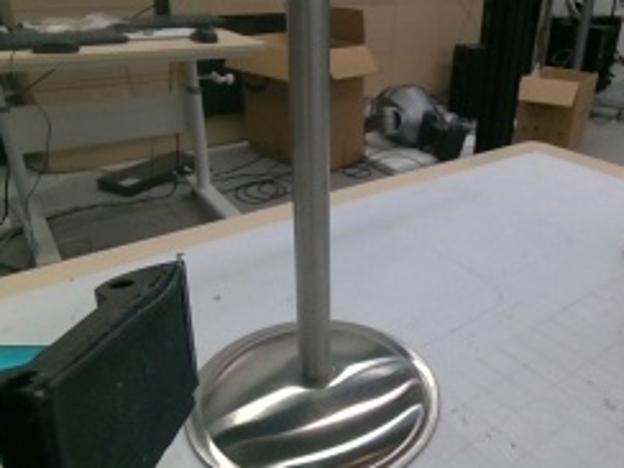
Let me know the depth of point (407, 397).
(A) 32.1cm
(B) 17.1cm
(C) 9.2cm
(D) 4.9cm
(A) 32.1cm
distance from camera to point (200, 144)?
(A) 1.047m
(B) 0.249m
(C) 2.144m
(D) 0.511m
(C) 2.144m
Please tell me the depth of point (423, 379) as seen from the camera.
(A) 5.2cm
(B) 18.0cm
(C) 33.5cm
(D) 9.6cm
(C) 33.5cm
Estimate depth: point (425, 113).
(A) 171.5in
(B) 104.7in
(B) 104.7in
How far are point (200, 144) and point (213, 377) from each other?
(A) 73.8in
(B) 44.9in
(A) 73.8in
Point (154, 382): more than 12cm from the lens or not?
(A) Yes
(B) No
(B) No
